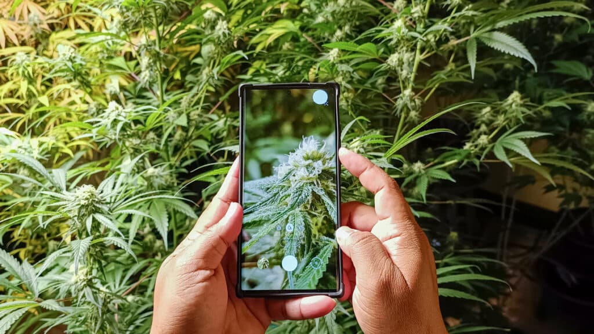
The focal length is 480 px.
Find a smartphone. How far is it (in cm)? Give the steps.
Location: (290, 191)
Edge pixels: (290, 84), (290, 294)
Size in the image = 294 - 84 = 210 px
True size ≈ 16.7 cm
Depth = focal length * true size / size in the image = 480 * 16.7 / 210 = 38.2 cm
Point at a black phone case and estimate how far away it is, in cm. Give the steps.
Location: (241, 194)
Edge pixels: (285, 84), (287, 296)
Size in the image = sqrt((287 - 285)^2 + (296 - 84)^2) = 212 px
True size ≈ 16.4 cm
Depth = focal length * true size / size in the image = 480 * 16.4 / 212 = 37.1 cm
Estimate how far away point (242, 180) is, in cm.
38.4
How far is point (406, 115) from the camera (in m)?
0.488
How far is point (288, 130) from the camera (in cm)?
38.8
